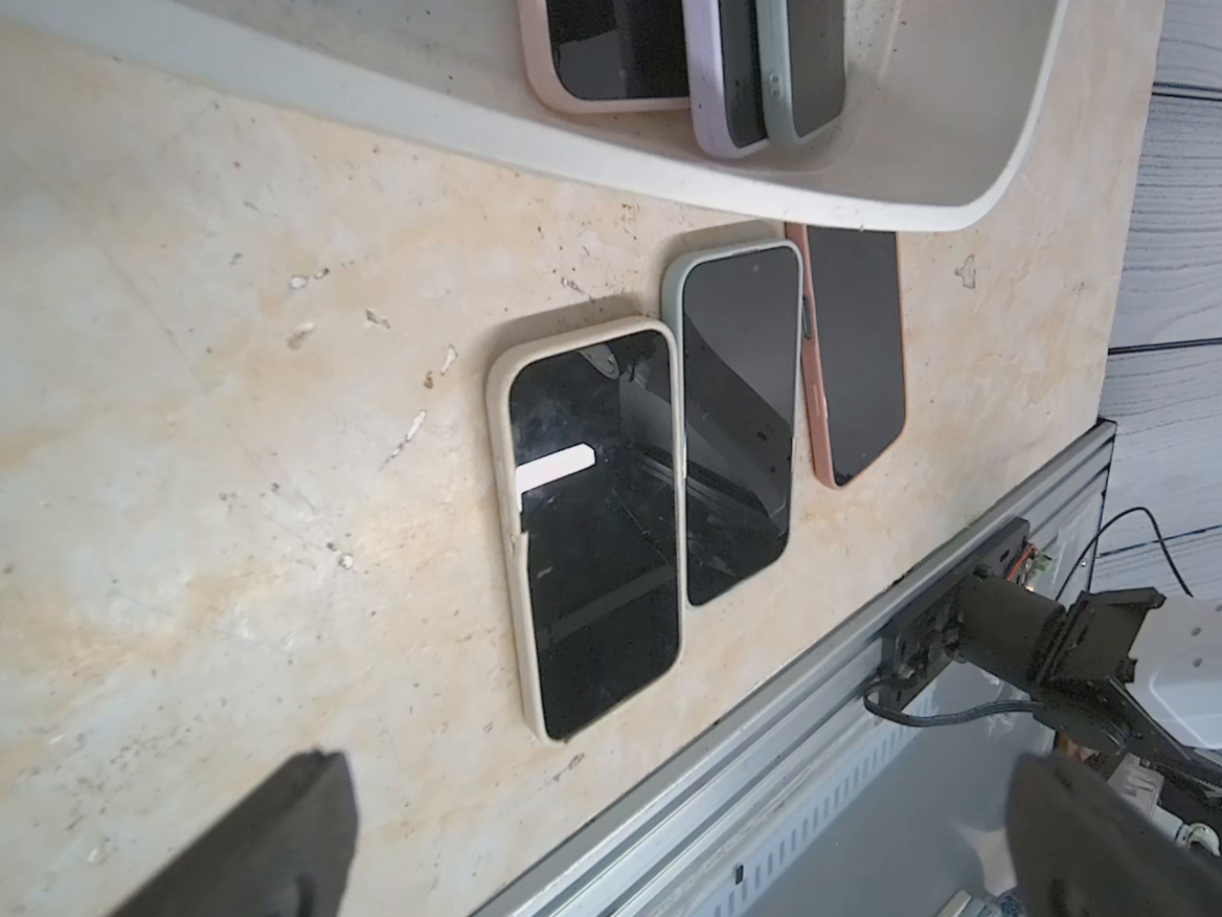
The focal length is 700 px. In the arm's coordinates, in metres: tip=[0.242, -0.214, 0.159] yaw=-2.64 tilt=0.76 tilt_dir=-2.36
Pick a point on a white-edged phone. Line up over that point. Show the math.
White-edged phone: pixel (583, 393)
Spot straight below the gripper: (311, 457)
Error right in the image ≈ 0.086 m
Error up in the image ≈ 0.002 m
Image right, in the arm's axes = (cos(yaw), sin(yaw)) = (cos(-2.64), sin(-2.64)) = (-0.877, -0.481)
Image up, in the arm's axes = (-sin(yaw), cos(yaw)) = (0.481, -0.877)
Move = error right · image right + error up · image up = 0.086 · (-0.877, -0.481) + 0.002 · (0.481, -0.877) = (-0.074, -0.043) m
New position = tip + move = (0.242, -0.214) + (-0.074, -0.043) = (0.168, -0.257) m
Length of the move = √((-0.074)² + (-0.043)²) = 0.086 m
Lined up already (within 0.02 m)? 0.086 ≥ 0.02, so no
